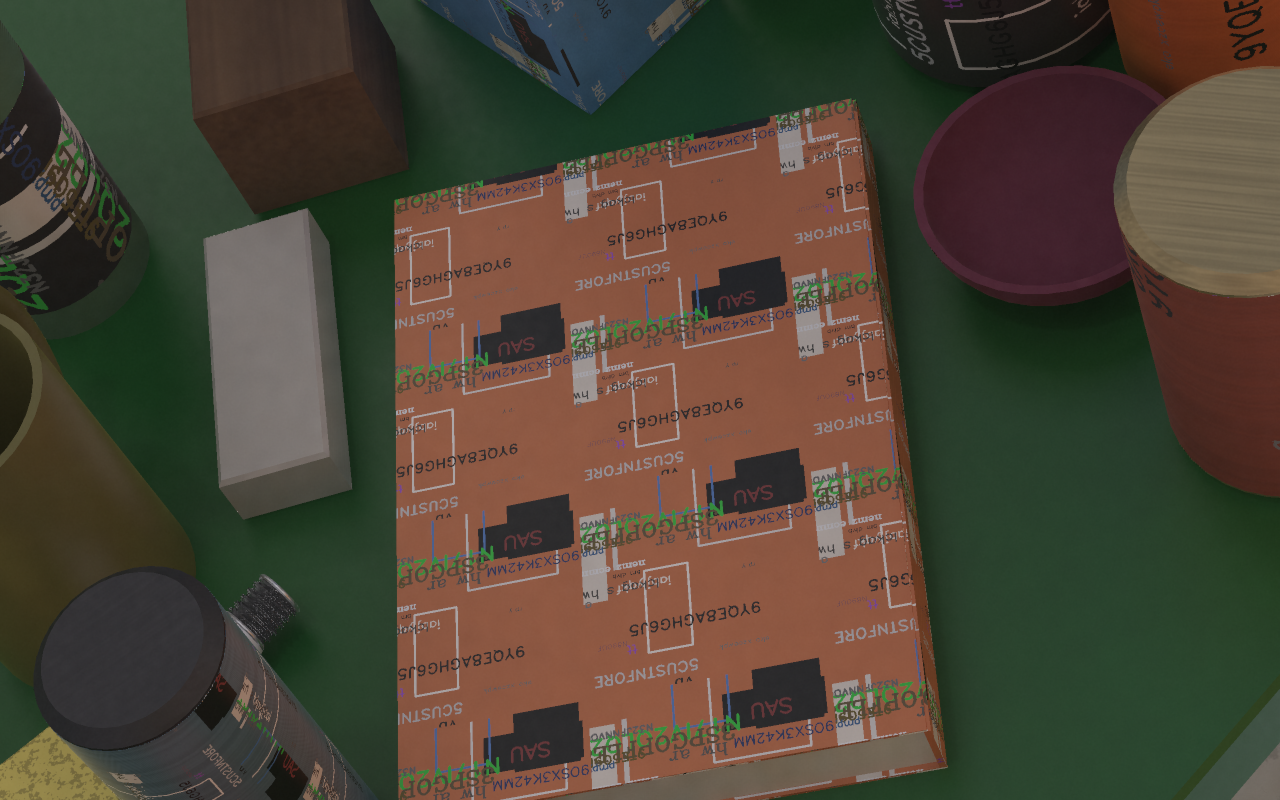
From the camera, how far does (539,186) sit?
966 mm

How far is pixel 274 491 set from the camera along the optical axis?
37.26 inches

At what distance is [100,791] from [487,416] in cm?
16.0

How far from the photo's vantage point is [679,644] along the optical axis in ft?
2.822

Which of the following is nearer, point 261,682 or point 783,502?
point 261,682

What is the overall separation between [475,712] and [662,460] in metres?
0.094

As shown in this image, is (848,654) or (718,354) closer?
(848,654)

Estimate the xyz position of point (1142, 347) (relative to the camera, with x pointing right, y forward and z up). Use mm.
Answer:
(149, 899, 16)

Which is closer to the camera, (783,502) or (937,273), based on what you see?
(783,502)

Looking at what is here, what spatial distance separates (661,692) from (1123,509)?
14.3 centimetres

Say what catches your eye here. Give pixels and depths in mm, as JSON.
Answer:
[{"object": "bowl", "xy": [1033, 184], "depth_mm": 938}, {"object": "book", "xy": [658, 478], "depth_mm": 893}]

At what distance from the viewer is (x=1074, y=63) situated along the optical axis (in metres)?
0.964

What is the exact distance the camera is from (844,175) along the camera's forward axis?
0.934m

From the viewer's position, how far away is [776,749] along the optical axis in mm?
833

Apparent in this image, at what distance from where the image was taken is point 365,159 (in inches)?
39.76

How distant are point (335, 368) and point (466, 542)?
10.0cm

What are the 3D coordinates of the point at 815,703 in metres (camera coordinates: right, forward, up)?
(0.048, 0.838, -0.084)

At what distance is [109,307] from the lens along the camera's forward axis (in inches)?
40.06
